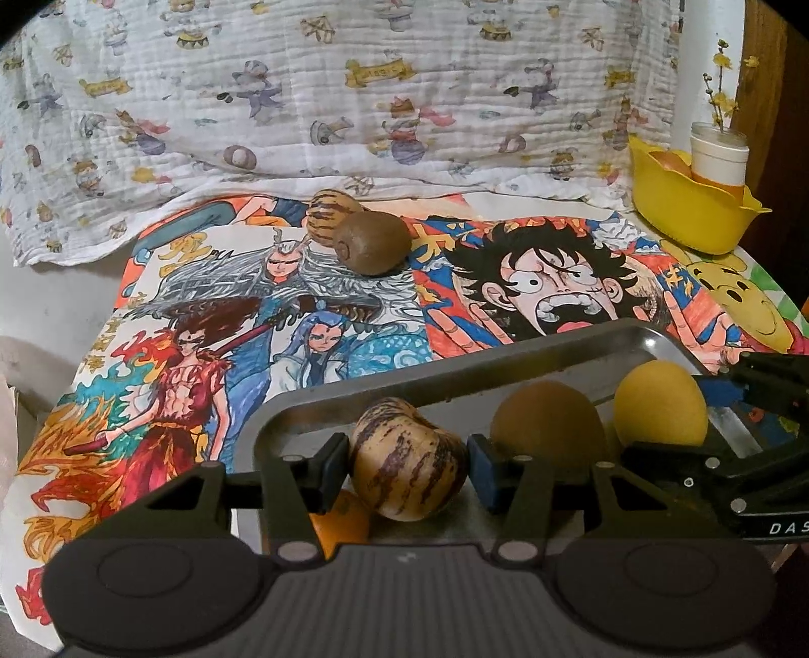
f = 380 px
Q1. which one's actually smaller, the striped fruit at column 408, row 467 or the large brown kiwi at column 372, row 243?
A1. striped fruit

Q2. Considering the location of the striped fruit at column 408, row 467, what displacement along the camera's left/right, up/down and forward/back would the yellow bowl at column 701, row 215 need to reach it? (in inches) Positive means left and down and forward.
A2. [13.4, 7.8, -7.3]

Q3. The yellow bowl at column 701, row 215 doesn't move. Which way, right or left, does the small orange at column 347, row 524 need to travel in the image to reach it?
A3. right

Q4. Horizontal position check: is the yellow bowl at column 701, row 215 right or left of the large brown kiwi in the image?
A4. right

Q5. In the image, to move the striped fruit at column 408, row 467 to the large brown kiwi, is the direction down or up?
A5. up

